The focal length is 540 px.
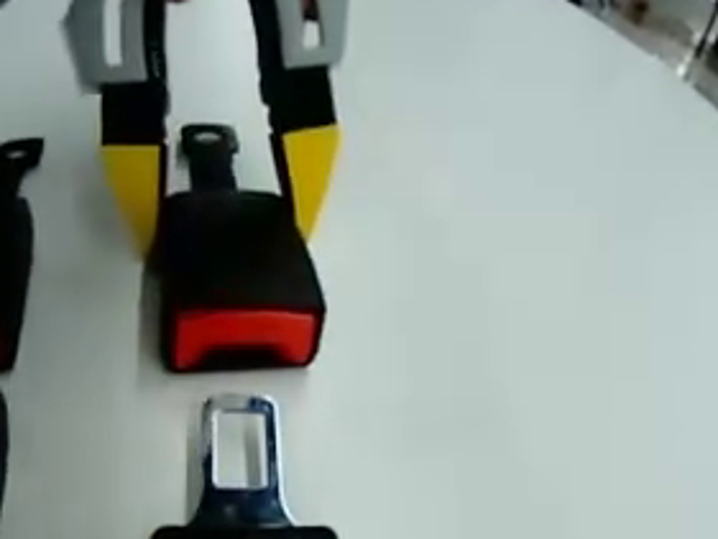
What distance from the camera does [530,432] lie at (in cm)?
18.4

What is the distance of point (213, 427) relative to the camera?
0.15 m

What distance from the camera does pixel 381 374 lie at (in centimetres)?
18.5

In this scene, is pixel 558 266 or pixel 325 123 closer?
pixel 325 123

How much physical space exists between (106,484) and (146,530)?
0.02 meters

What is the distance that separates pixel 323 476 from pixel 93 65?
153 mm

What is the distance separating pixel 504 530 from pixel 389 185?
0.18 m

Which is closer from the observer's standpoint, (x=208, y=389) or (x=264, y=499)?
(x=264, y=499)

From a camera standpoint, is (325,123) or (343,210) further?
(343,210)

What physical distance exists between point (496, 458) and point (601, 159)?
1.039 ft

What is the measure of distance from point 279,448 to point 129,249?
10.5 cm

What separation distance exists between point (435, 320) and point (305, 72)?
4.11 inches

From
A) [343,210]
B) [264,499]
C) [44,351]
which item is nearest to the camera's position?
[264,499]

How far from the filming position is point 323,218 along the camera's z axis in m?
0.24

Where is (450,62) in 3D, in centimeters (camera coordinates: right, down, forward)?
(9.2, -19.1, 47.1)

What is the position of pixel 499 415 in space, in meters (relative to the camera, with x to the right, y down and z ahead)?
(0.052, 0.049, 0.186)

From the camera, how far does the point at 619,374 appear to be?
223 millimetres

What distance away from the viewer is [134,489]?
5.20 inches

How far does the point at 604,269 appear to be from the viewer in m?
0.28

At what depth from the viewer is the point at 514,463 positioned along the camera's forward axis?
0.17 metres

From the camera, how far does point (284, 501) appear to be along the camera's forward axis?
5.56 inches

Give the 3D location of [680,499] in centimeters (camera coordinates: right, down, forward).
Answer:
(14.0, 8.2, 18.2)

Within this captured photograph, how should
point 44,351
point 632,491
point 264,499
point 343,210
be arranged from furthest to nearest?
1. point 343,210
2. point 632,491
3. point 44,351
4. point 264,499
